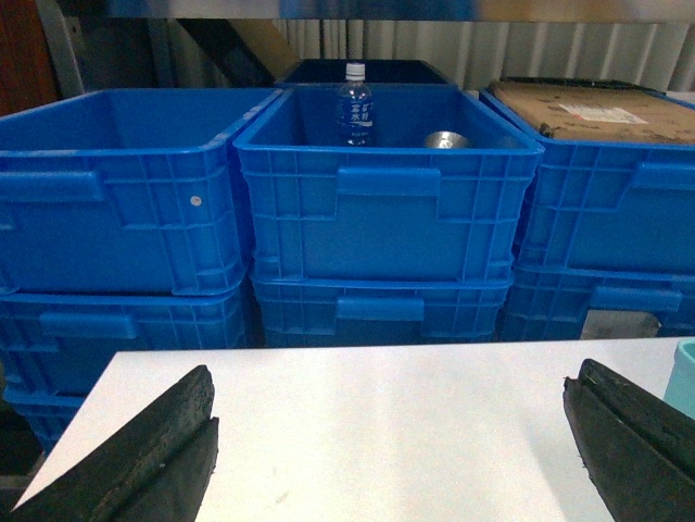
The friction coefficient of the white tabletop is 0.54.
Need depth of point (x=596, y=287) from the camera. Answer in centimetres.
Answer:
Approximately 54.3 cm
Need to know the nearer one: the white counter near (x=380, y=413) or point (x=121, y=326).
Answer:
The white counter near (x=380, y=413)
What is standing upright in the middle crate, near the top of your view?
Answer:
A bottle with a blue label
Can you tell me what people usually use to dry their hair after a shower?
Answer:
A towel or hair dryer
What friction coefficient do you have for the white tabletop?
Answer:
The white tabletop's friction coefficient is 0.54.
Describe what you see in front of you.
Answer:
Past my two black gripper fingers there is an empty white tabletop, with stacked blue plastic crates behind it and a bottle standing in the middle one.
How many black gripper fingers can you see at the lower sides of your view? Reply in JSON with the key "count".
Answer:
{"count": 2}
